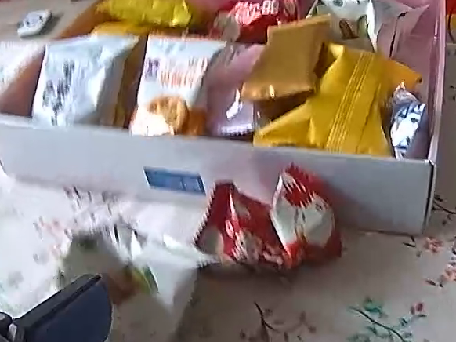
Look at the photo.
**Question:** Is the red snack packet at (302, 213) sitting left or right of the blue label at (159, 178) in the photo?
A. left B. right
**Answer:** B

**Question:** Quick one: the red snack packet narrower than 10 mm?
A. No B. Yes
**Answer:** A

